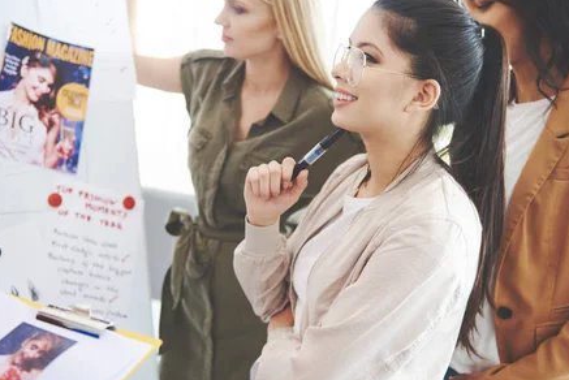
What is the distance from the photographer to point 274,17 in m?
1.42

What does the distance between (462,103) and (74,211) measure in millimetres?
806

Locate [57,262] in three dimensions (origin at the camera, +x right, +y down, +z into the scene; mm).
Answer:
(-473, 151, 1157)

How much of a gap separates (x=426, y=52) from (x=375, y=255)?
1.13 feet

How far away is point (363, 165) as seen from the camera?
1137 millimetres

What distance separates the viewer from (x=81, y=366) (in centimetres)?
87

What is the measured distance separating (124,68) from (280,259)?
0.57m

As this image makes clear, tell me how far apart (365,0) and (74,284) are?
283cm

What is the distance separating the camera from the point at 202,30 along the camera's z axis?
3.25 metres

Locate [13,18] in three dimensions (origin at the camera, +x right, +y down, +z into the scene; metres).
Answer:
(-0.55, -0.35, 1.11)

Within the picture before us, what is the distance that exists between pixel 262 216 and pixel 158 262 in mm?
2235

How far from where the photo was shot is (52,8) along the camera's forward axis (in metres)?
1.16

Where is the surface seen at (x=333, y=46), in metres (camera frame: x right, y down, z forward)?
(0.32, -0.92, 3.59)

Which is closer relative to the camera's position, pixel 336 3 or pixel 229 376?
pixel 229 376

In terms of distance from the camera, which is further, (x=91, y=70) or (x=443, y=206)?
(x=91, y=70)

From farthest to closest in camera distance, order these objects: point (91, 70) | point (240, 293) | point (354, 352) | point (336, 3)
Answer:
point (336, 3)
point (240, 293)
point (91, 70)
point (354, 352)

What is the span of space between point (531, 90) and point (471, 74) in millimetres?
240

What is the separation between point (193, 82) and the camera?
161 centimetres

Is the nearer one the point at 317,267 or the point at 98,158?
the point at 317,267

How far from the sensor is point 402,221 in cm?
85

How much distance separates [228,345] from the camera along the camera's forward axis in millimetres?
1490

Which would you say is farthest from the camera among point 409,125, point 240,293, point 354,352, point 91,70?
point 240,293

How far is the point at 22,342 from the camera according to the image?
880mm
